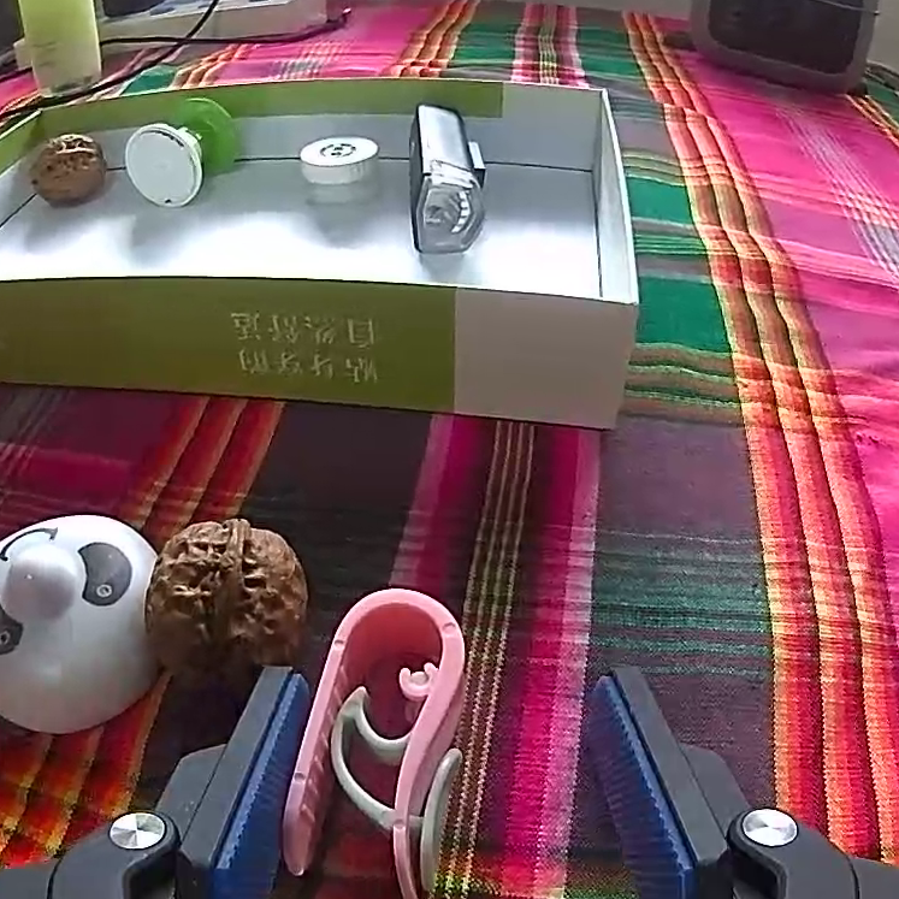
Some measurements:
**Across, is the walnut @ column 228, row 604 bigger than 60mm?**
no

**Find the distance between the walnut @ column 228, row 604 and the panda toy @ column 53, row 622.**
34mm

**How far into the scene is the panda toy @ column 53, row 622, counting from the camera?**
116mm

